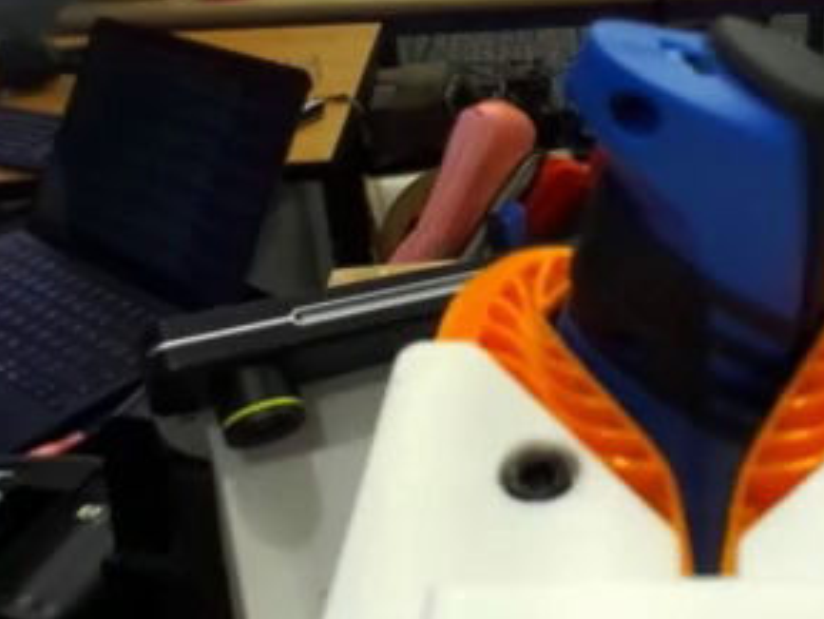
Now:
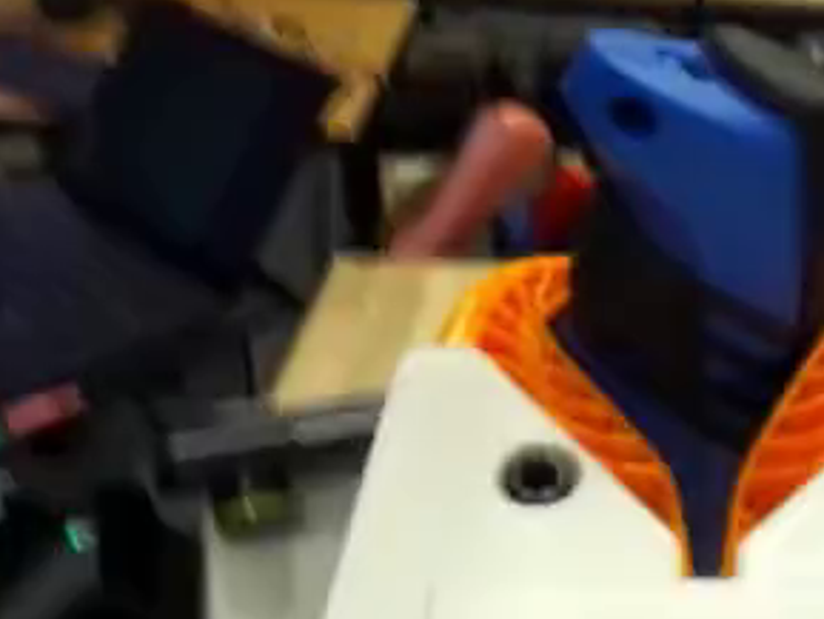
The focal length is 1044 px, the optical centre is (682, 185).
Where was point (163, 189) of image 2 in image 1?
[141, 220]
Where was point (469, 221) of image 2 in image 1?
[461, 218]
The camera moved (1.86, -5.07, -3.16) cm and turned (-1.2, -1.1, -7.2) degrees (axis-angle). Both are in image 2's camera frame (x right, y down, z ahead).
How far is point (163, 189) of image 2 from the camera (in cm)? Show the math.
In image 1: (141, 220)
Lens distortion: small
Without the rotation = (141, 220) rotated by (1.2, 1.1, 7.2) degrees = (167, 132)
Shift in y = 132 - 189 = -57 px
Pixels from centre = 132 - 185 = -53 px
Depth = (focal length * move down - pixels from centre * move ahead) / shift = (1044 * (-5.07) - (-53) * (-3.16)) / (-57) = (-5293.08 - 167.48) / (-57) = -5460.56 / (-57) = 95.8 cm
